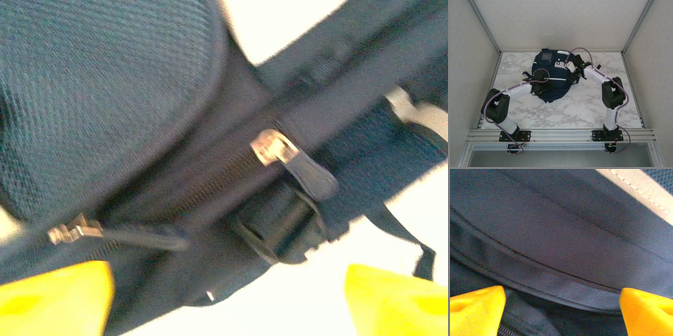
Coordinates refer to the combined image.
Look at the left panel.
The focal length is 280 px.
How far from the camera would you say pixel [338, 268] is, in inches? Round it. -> It's 7 in away.
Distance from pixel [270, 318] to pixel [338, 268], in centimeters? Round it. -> About 6 cm, straight-line.
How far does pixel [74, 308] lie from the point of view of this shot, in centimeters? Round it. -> Approximately 7 cm.
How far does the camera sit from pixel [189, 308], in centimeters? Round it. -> It's 17 cm away.
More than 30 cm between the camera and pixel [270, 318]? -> Nope.
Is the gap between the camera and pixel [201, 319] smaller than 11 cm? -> Nope.
